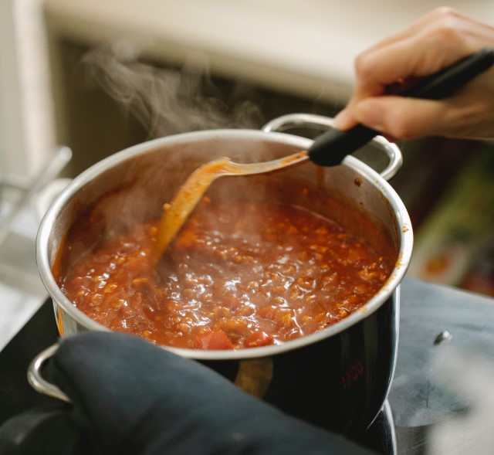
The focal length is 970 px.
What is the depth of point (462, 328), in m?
0.669
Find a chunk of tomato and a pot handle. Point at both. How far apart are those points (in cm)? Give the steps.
Chunk of tomato: at (214, 341), depth ≈ 60.2 cm
Pot handle: at (328, 123), depth ≈ 68.0 cm
Offset in the image plane ≈ 16.4 cm
Depth offset = 68.0 - 60.2 = 7.8 cm
Straight-line distance = √(offset in the image plane² + depth offset²) = √(16.4² + 7.8²) = 18.2 cm
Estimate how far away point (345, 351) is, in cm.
53.2
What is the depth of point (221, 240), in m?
0.723
